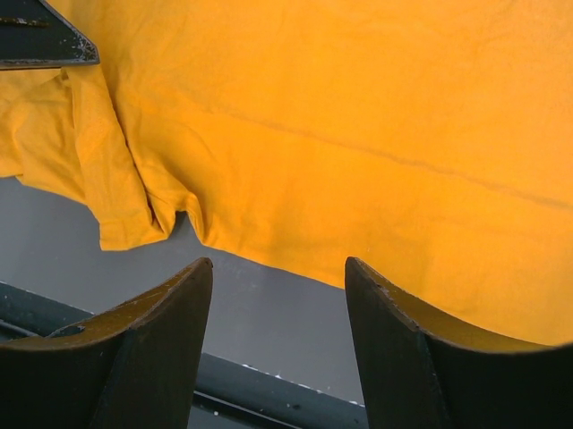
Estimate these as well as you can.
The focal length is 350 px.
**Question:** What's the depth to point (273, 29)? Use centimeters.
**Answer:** Depth: 27.8 cm.

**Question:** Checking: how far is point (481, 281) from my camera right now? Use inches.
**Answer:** 10.1 in from the camera.

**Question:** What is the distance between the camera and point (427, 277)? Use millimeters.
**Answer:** That's 260 mm.

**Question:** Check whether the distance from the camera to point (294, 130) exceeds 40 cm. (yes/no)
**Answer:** no

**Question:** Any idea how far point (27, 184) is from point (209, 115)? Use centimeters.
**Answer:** That's roughly 14.9 cm.

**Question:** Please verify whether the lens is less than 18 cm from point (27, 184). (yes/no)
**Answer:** no

